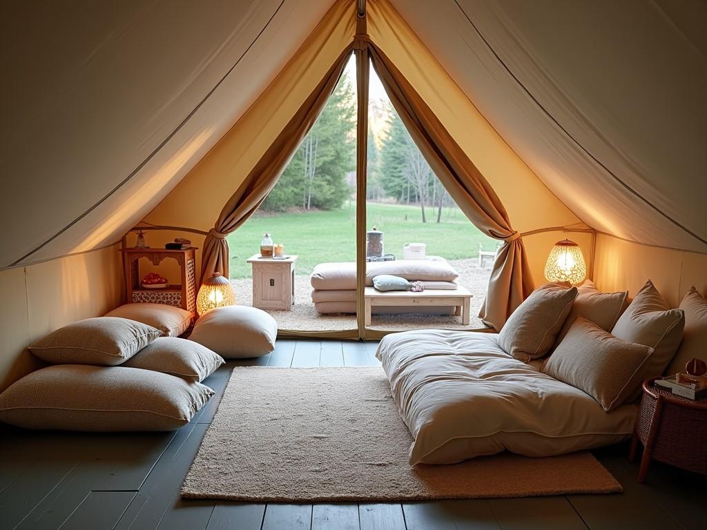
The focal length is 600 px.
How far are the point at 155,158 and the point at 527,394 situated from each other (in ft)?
7.90

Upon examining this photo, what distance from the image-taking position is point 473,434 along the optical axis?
257 centimetres

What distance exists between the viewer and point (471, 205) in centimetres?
455

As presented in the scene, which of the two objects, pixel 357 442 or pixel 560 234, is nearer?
pixel 357 442

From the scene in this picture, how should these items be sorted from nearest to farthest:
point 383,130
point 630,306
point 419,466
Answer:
point 419,466
point 630,306
point 383,130

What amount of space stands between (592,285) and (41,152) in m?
3.33

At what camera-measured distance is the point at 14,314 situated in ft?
10.2

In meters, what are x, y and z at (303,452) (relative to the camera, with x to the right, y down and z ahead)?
(-0.23, 0.85, 2.71)

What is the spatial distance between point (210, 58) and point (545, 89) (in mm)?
1591

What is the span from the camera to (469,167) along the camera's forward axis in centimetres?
457

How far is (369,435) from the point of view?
2.90 metres

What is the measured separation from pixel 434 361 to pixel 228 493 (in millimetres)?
1306

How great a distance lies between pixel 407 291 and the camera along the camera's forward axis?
5238 millimetres

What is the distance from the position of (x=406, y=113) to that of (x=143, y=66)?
261 cm

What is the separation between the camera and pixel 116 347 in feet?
10.3

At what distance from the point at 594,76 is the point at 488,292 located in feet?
8.81

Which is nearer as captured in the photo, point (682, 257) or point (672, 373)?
point (672, 373)

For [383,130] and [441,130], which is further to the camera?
[383,130]

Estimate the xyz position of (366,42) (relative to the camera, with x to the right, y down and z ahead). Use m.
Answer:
(0.10, -1.66, 4.48)

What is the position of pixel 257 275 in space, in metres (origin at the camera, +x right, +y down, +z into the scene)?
(-0.91, 0.09, 5.69)

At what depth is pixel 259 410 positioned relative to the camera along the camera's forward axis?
3.22 m

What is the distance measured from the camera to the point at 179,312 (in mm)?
4453

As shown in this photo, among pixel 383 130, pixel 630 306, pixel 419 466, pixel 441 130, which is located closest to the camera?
pixel 419 466
